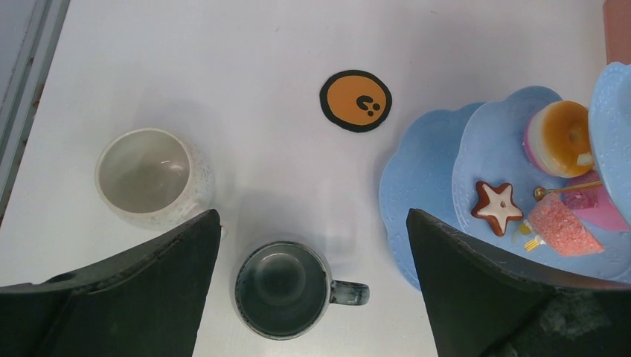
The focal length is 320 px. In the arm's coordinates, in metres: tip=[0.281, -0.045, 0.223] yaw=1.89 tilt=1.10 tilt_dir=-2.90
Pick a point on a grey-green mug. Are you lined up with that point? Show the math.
Grey-green mug: pixel (288, 289)
Where the gripper would land if lowered vertically: (286, 235)
Offset right in the picture ≈ 0.003 m
Offset up in the picture ≈ -0.057 m
Picture right, in the arm's axes = (cos(yaw), sin(yaw)) = (cos(1.89), sin(1.89)) = (-0.314, 0.949)
Picture up, in the arm's axes = (-sin(yaw), cos(yaw)) = (-0.949, -0.314)
Move = offset right * picture right + offset up * picture up = 0.003 * (-0.314, 0.949) + (-0.057) * (-0.949, -0.314) = (0.053, 0.021) m
Target = tip + move = (0.281, -0.045) + (0.053, 0.021) = (0.334, -0.024) m
Length of the move = sqrt(0.053^2 + 0.021^2) = 0.057 m
Lined up (within 0.02 m)? 0.057 >= 0.02, so no
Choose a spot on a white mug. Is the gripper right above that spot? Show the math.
White mug: pixel (154, 180)
Where the gripper would land if lowered vertically: (286, 235)
Offset right in the picture ≈ -0.141 m
Offset up in the picture ≈ 0.056 m
Picture right, in the arm's axes = (cos(yaw), sin(yaw)) = (cos(1.89), sin(1.89)) = (-0.314, 0.949)
Picture up, in the arm's axes = (-sin(yaw), cos(yaw)) = (-0.949, -0.314)
Move = offset right * picture right + offset up * picture up = -0.141 * (-0.314, 0.949) + 0.056 * (-0.949, -0.314) = (-0.009, -0.151) m
Target = tip + move = (0.281, -0.045) + (-0.009, -0.151) = (0.272, -0.196) m
Length of the move = sqrt((-0.009)^2 + (-0.151)^2) = 0.151 m
Lined up (within 0.02 m)? 0.151 >= 0.02, so no
